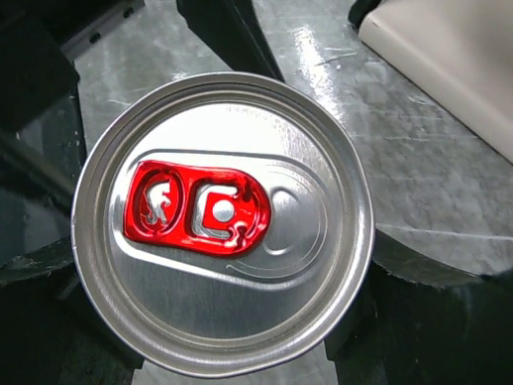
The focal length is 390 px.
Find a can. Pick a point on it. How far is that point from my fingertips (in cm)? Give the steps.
Where the fingertips would meet: pixel (238, 193), depth ≈ 14.9 cm
Can: pixel (223, 225), depth ≈ 6.9 cm
Ahead = object depth - fingertip depth = 6.9 - 14.9 = -8.0 cm
Right of the fingertips ≈ 0.0 cm
Down from the fingertips ≈ -0.4 cm
Straight-line distance = sqrt(ahead^2 + right^2 + down^2) = sqrt((-8.0)^2 + 0.0^2 + (-0.4)^2) = 8.0 cm
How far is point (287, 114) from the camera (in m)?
0.074
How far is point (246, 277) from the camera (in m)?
0.069
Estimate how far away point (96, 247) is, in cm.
6.9
